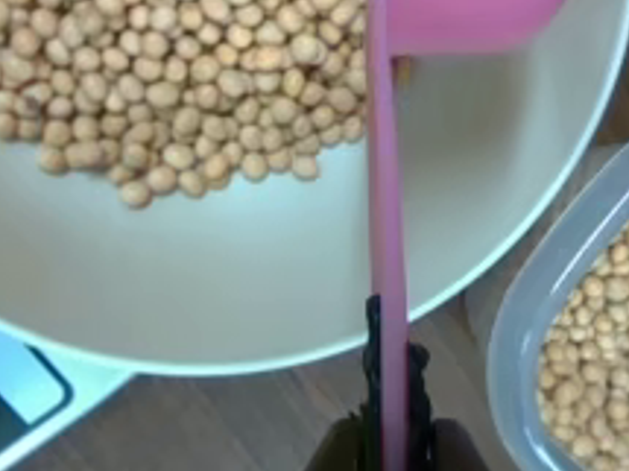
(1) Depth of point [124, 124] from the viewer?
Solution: 22.8 centimetres.
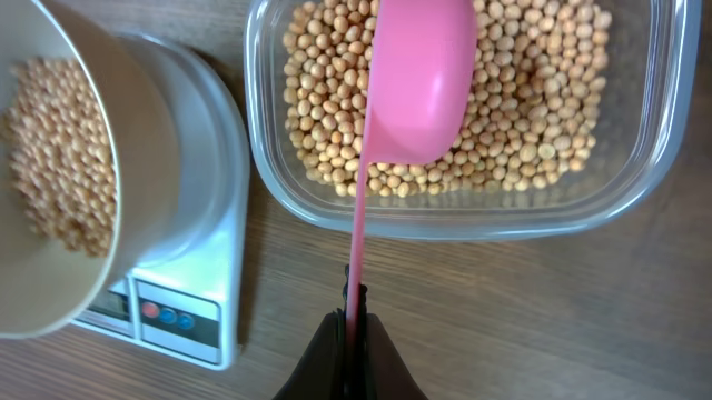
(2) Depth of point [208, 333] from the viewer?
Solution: 24.7 centimetres.
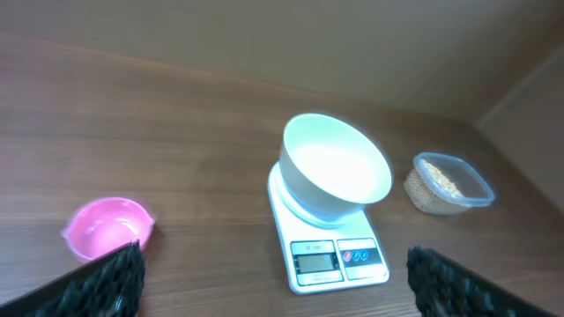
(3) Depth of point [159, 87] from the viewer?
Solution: 52.4 centimetres.
